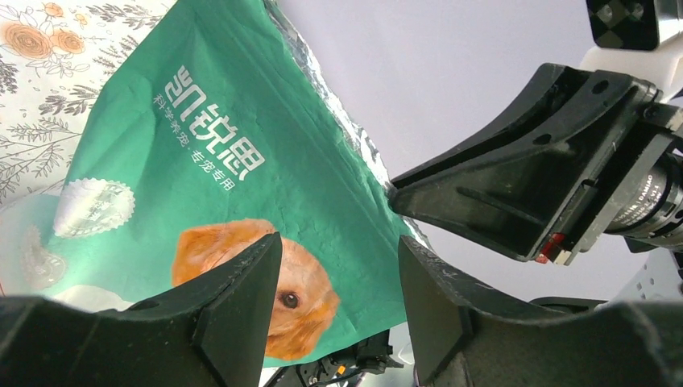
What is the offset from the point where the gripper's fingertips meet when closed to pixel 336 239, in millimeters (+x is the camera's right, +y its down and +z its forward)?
(-2, 7, 56)

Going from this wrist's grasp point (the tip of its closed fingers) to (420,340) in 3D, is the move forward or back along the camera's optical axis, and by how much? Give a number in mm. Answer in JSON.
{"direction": "back", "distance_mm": 43}

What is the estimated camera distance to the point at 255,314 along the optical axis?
0.356 feet

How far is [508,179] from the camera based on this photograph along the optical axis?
0.17 m

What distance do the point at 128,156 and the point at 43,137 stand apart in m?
0.28

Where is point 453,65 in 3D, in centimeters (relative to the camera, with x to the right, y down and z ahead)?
(21.9, -26.0, 68.3)

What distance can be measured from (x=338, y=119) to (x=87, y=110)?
397 millimetres

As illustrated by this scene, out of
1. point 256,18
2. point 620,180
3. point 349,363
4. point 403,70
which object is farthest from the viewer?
point 403,70

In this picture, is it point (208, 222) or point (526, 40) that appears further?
point (526, 40)

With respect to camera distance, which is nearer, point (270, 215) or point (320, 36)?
point (270, 215)

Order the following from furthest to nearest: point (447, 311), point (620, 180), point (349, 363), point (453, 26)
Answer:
point (453, 26)
point (349, 363)
point (620, 180)
point (447, 311)

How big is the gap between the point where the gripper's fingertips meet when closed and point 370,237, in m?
0.05

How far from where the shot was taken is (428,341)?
0.317 ft

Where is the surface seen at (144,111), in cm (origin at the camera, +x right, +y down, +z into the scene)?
(-10.4, -4.5, 18.0)

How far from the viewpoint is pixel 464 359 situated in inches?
2.71

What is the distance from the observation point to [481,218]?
18.6 cm

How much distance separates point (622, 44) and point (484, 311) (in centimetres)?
19.9

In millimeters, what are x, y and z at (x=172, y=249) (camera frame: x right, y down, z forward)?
(-105, 32, 212)

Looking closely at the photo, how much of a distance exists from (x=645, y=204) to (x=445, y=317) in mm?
173

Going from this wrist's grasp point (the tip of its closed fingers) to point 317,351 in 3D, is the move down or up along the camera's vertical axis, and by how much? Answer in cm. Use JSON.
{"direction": "down", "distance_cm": 8.7}

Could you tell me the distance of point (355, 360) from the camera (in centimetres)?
57.5

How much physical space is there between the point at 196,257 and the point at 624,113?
23.6 centimetres

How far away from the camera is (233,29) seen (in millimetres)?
149

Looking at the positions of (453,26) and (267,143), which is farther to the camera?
(453,26)

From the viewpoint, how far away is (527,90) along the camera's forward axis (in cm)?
19.9

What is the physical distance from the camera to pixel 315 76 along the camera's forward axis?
0.16 metres

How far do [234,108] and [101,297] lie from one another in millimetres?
154
